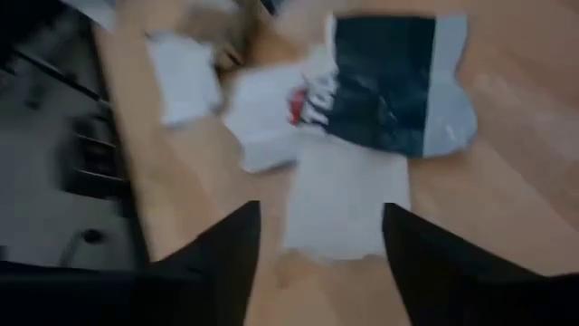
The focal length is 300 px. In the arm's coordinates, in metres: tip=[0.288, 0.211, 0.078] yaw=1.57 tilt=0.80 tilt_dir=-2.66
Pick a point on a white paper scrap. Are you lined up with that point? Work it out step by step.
White paper scrap: pixel (344, 204)
Spot straight below the gripper: (359, 230)
Error right in the picture ≈ -0.008 m
Error up in the picture ≈ 0.015 m
Picture right, in the arm's axes = (cos(yaw), sin(yaw)) = (cos(1.57), sin(1.57)) = (0.001, 1.000)
Picture up, in the arm's axes = (-sin(yaw), cos(yaw)) = (-1.000, 0.001)
Move = error right × picture right + error up × picture up = -0.008 × (0.001, 1.000) + 0.015 × (-1.000, 0.001) = (-0.015, -0.008) m
Target = tip + move = (0.288, 0.211) + (-0.015, -0.008) = (0.273, 0.203) m
Length of the move = √((-0.015)² + (-0.008)²) = 0.017 m
Lined up (within 0.02 m)? 0.017 < 0.02, so yes
